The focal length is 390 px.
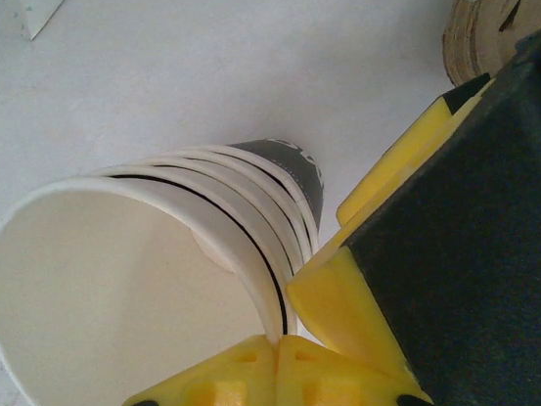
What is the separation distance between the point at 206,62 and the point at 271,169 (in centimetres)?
13.3

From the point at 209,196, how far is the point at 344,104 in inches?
7.06

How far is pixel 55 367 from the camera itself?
11.6cm

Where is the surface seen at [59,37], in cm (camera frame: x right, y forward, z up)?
(-13.6, 24.8, 10.6)

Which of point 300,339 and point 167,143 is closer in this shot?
point 300,339

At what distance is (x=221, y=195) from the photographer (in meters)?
0.101

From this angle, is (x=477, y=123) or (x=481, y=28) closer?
(x=477, y=123)

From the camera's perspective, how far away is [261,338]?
0.291 ft

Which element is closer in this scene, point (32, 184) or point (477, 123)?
point (477, 123)

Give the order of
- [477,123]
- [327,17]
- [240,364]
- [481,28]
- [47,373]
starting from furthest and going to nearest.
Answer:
[327,17], [481,28], [47,373], [240,364], [477,123]

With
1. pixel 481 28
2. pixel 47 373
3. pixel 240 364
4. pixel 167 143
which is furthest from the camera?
pixel 167 143

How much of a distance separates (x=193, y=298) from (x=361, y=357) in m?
0.103

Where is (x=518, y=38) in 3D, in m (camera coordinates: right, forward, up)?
(0.133, 0.207, 0.088)

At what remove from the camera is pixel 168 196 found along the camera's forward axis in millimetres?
85

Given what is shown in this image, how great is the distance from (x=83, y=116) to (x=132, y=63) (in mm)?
50

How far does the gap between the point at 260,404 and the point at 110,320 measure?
9.6 centimetres

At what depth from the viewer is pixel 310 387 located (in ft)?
0.228

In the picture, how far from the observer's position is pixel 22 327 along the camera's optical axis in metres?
0.110

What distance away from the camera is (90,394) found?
119 mm

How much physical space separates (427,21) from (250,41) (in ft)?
0.363

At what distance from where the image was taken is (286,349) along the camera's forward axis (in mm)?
82

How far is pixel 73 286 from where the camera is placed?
0.417ft

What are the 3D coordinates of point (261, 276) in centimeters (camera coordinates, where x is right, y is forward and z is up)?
(-0.2, 9.1, -1.7)
